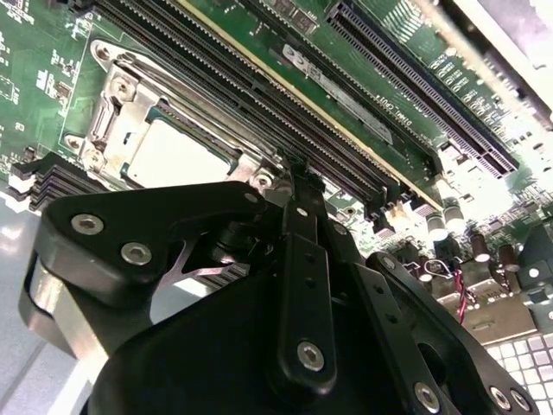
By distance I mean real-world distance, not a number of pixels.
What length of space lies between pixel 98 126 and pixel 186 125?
41mm

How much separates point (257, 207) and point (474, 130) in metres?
0.079

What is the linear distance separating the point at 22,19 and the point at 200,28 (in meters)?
0.072

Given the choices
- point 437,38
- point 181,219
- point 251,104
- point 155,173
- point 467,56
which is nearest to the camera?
point 467,56

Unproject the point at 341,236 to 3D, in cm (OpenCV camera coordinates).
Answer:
(2.3, 1.1, 12.0)

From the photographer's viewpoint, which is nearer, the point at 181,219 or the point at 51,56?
the point at 181,219

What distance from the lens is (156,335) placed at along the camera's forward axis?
6.1 centimetres

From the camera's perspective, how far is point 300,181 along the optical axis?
14.1 cm

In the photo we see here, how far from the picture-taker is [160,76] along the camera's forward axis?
13.3 centimetres

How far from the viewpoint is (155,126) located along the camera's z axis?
14.3cm

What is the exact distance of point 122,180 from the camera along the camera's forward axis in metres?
0.173

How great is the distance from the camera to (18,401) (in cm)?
15.6

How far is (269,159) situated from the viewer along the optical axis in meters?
0.151

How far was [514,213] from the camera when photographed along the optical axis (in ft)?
0.498

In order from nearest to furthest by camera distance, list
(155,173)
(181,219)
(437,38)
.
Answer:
1. (181,219)
2. (437,38)
3. (155,173)

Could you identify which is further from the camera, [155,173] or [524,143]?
[155,173]

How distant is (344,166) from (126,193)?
0.304ft

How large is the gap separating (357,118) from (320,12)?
0.119ft

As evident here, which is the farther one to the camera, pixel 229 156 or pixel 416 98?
pixel 229 156

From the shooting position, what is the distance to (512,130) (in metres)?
0.125

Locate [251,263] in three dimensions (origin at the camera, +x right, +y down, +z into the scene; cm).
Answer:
(-0.8, 1.9, 11.2)

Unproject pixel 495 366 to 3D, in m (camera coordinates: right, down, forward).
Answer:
(0.056, 0.041, 0.086)
